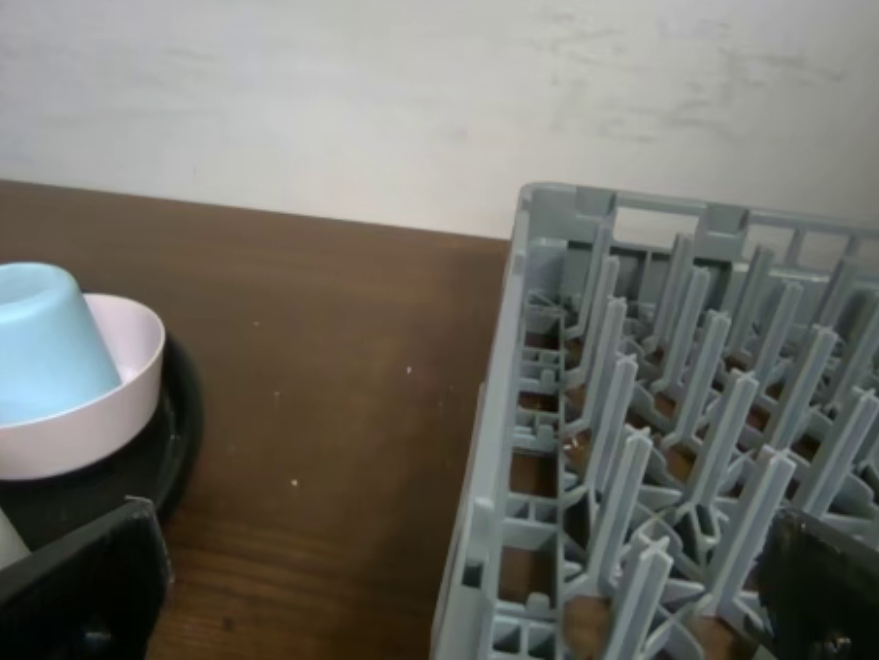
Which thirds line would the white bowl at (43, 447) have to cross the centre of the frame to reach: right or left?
Right
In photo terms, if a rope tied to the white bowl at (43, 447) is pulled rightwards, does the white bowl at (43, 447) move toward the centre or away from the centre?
Toward the centre
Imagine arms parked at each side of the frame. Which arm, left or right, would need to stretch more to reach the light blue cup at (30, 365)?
Right
